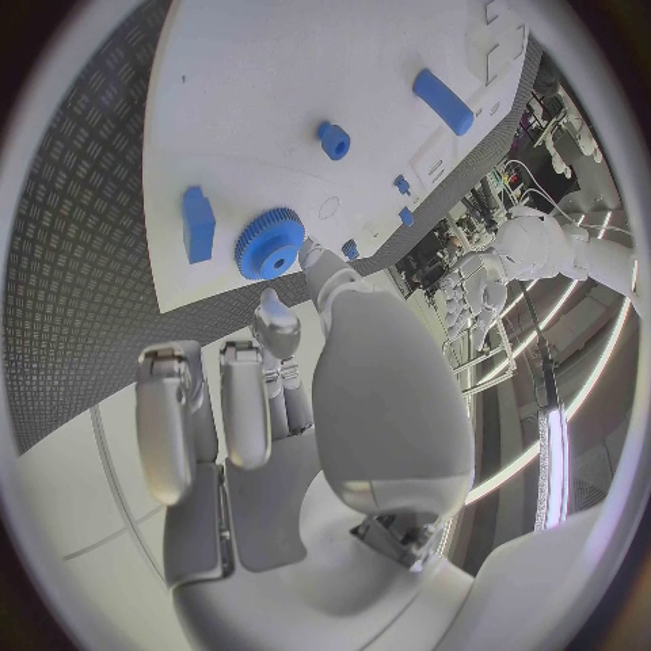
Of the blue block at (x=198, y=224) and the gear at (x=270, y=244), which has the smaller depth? The blue block.
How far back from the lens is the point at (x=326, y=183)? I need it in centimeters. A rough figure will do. 13 centimetres.
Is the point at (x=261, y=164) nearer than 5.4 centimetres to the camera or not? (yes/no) No.
